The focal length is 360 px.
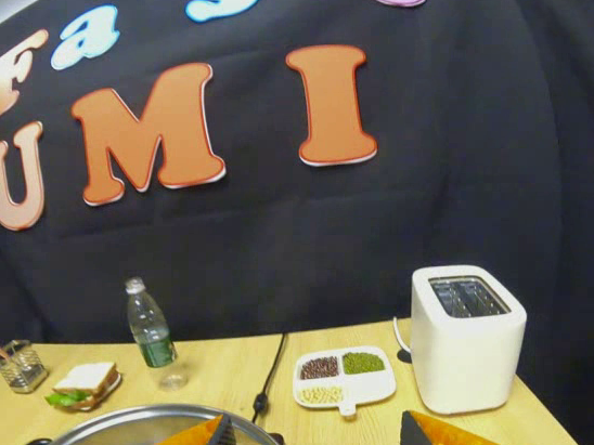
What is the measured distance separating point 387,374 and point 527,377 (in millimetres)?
590

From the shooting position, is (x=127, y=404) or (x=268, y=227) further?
(x=268, y=227)

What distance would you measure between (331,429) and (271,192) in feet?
1.711

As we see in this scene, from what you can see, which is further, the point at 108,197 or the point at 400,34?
the point at 108,197

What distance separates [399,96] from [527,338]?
759 millimetres

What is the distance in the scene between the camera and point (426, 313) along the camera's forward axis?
0.398 meters

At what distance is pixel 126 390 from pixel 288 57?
0.836 meters

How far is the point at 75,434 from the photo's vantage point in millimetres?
259

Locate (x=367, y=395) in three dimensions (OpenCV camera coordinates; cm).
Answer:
(10.2, 28.1, 43.4)

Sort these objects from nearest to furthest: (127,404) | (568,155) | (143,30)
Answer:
(127,404), (568,155), (143,30)

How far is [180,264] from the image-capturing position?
2.487 feet

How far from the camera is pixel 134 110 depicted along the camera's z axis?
27.69 inches

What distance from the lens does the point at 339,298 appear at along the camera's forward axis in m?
0.753

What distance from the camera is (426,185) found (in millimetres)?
702

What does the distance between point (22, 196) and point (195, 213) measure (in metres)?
0.545

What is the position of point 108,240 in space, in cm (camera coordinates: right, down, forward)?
(-45.6, 3.6, 75.4)

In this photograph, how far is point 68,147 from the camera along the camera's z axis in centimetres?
71.5

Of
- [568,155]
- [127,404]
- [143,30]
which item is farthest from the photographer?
[143,30]

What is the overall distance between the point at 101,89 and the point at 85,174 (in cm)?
24.4

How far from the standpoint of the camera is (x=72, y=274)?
0.772 metres

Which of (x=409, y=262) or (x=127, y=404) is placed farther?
(x=409, y=262)

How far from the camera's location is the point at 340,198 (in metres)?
0.719

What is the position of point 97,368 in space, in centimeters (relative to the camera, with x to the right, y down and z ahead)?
(-41.2, 31.5, 55.5)
